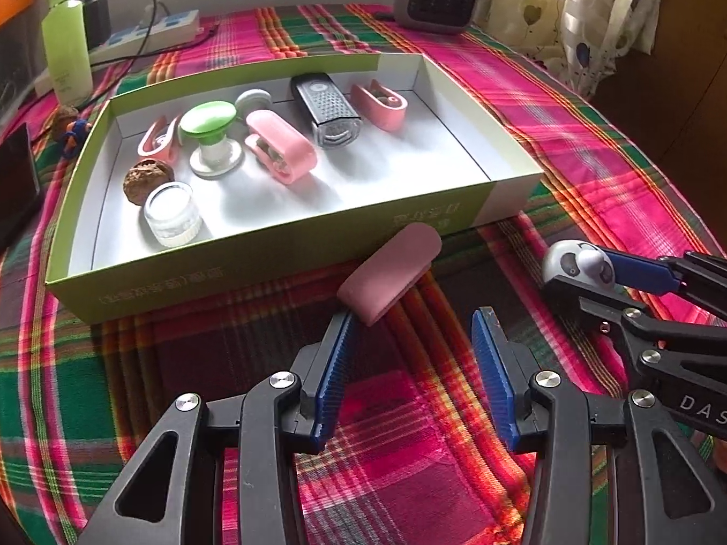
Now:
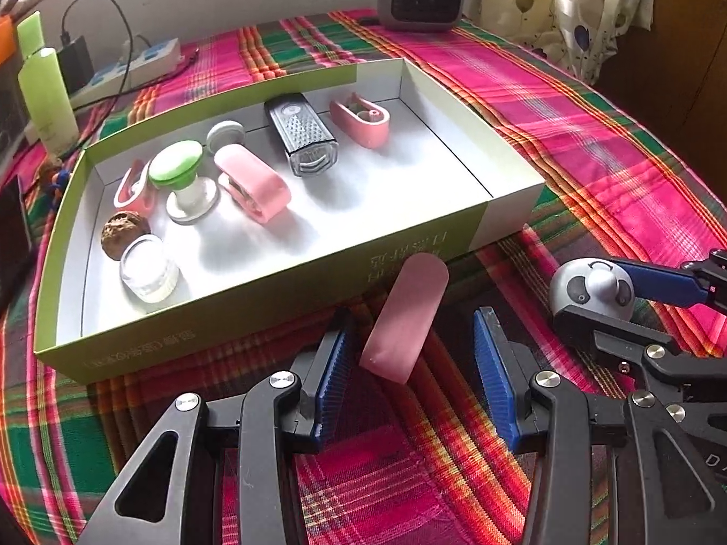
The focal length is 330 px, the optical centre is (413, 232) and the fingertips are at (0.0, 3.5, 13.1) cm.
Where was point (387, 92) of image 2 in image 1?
[403, 84]
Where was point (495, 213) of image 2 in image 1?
[500, 193]
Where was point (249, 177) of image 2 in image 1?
[280, 139]
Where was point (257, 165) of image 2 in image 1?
[288, 130]
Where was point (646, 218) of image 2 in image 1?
[629, 220]
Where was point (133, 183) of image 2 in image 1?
[158, 136]
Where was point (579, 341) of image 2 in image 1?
[566, 309]
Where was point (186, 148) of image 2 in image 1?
[219, 107]
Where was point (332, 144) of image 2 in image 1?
[356, 121]
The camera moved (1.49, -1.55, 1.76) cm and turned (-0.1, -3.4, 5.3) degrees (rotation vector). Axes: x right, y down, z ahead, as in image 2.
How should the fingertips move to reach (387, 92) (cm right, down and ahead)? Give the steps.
Match in image 1: (403, 84)
Lens distortion: small
Corrected for the turn = (403, 84) rotated by (0.1, 3.4, -5.3) degrees = (409, 84)
Disparity in x = 409 − 387 = 22 px
Pixels from centre = 409 − 413 = -4 px
Depth = (focal length × move right − pixels from centre × move ahead) ÷ disparity = (330 × 1.49 − (-4) × 1.76) ÷ 22 = (491.7 − (-7.04)) ÷ 22 = 498.74 ÷ 22 = 22.7 cm
Right of the camera ≈ -1.9 cm
Down from the camera ≈ -10.2 cm
Offset = (right, down, depth) − fingertips = (-1.9, -10.2, 22.7) − (0.0, 3.5, 13.1) = (-1.9, -13.7, 9.6) cm
Between the fingers? no
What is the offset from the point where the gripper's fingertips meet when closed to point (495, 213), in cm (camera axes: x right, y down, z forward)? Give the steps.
Match in image 1: (500, 193)
Lens distortion: small
Corrected for the turn = (500, 193) rotated by (0.1, 3.4, -5.3) degrees = (517, 183)
Disparity in y = 183 − 213 = -30 px
Pixels from centre = 183 − 232 = -49 px
Depth = (focal length × move down − pixels from centre × move ahead) ÷ disparity = (330 × (-1.55) − (-49) × 1.76) ÷ (-30) = (-511.5 − (-86.24)) ÷ (-30) = -425.26 ÷ (-30) = 14.2 cm
Right of the camera = (x − centre x) × depth ÷ focal length = (495 − 413) × 14.2 ÷ 330 = 3.5 cm
Down from the camera = (y − centre y) × depth ÷ focal length = (213 − 232) × 14.2 ÷ 330 = -0.8 cm
Offset = (right, down, depth) − fingertips = (3.5, -0.8, 14.2) − (0.0, 3.5, 13.1) = (3.5, -4.3, 1.1) cm
Between the fingers? no
